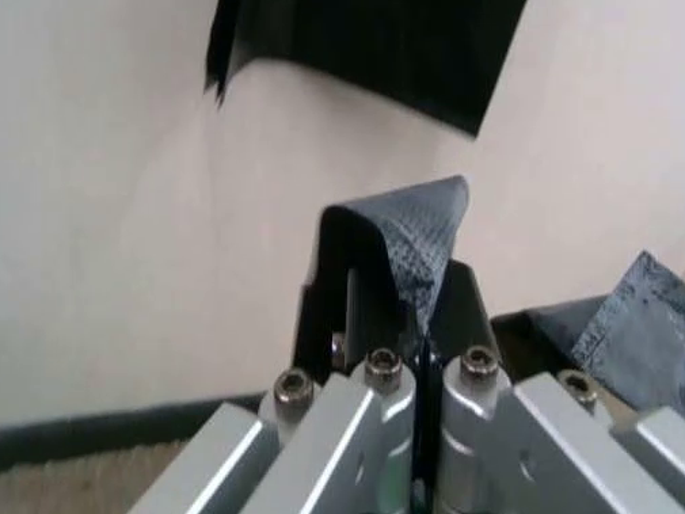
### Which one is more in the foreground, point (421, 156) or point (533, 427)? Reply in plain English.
Point (533, 427), I think.

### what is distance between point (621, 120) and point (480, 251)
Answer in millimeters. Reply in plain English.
The distance is about 229 millimeters.

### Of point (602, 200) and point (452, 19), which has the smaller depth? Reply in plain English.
Point (452, 19) is in front.

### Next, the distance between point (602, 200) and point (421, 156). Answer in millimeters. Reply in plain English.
Around 338 millimeters, point to point.

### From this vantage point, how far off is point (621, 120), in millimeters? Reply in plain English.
Point (621, 120) sits about 569 millimeters away.

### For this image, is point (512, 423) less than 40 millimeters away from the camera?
no

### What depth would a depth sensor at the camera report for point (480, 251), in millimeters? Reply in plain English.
About 600 millimeters from the camera.

